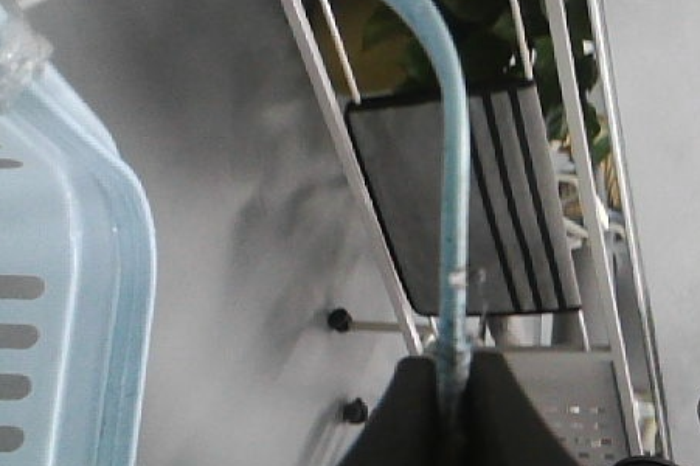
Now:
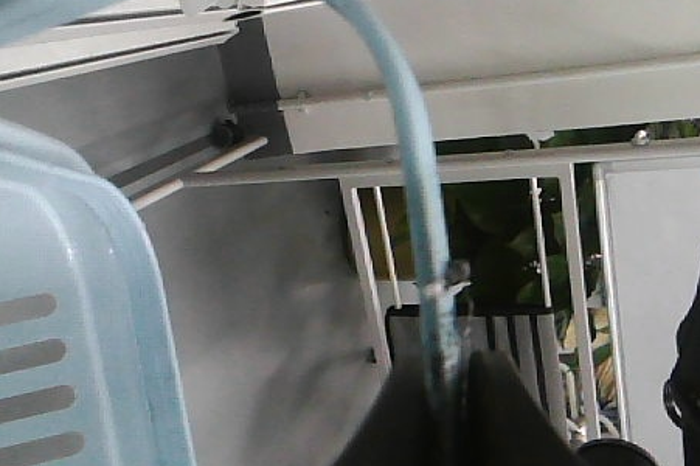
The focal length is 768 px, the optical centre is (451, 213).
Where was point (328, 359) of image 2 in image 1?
[311, 186]
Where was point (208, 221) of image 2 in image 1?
[134, 29]
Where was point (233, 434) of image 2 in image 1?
[207, 267]
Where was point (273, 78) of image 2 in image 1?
out of view
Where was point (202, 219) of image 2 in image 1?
[126, 27]
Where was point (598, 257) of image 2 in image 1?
[589, 16]
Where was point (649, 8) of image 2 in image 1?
out of view
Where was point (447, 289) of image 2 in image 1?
moved
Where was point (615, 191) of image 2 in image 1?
out of view
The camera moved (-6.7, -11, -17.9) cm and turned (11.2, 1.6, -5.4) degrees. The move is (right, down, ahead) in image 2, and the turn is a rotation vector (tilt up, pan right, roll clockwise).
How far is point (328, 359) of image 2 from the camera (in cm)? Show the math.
In image 1: (311, 186)
Lens distortion: small
Without the rotation = (311, 186) rotated by (-11.2, -1.6, 5.4) degrees = (283, 323)
Disparity in x = 283 - 328 = -45 px
Pixels from centre = 283 - 451 = -168 px
Depth = (focal length · move right - pixels from centre · move ahead) / disparity = (768 · (-6.7) - (-168) · (-17.9)) / (-45) = (-5145.6 - 3007.2) / (-45) = -8152.8 / (-45) = 181.2 cm
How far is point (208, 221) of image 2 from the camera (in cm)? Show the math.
In image 1: (134, 29)
Lens distortion: small
Without the rotation = (134, 29) rotated by (-11.2, -1.6, 5.4) degrees = (130, 152)
Disparity in x = 130 - 208 = -78 px
Pixels from centre = 130 - 451 = -321 px
Depth = (focal length · move right - pixels from centre · move ahead) / disparity = (768 · (-6.7) - (-321) · (-17.9)) / (-78) = (-5145.6 - 5745.9) / (-78) = -10891.5 / (-78) = 139.6 cm
